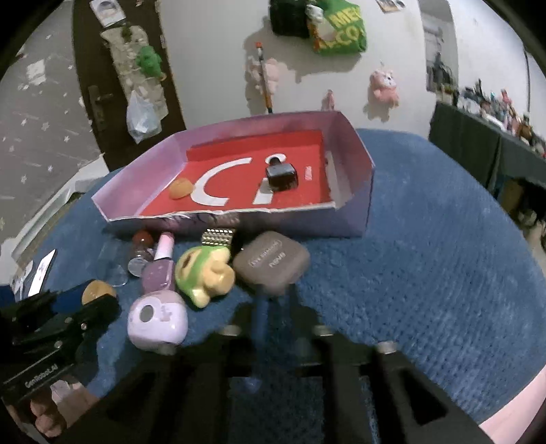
Q1. Quick sanity check: the surface at (210, 80) more than 890 millimetres out from the camera?
A1. yes

Q2. Quick sanity check: the surface at (270, 197) more than 100 millimetres out from the camera?
A2. yes

Q3. Quick sanity check: the surface at (197, 309) more than 340 millimetres out from the camera?
A3. no

Q4. Quick sanity check: the surface at (400, 138) more than 680 millimetres out from the camera?
A4. no

Q5. Quick sanity check: the surface at (428, 176) more than 600 millimetres out from the camera?
A5. no

Q6. Quick sanity check: the surface at (214, 289) more than 220 millimetres out from the camera?
A6. no

Q7. How far away does the surface at (208, 174) sit from the point where this was shot? Measure in mm.
A7. 323

Q8. How far is it from the surface at (210, 80) over to the surface at (270, 197)? Measure in mm.
A8. 1399

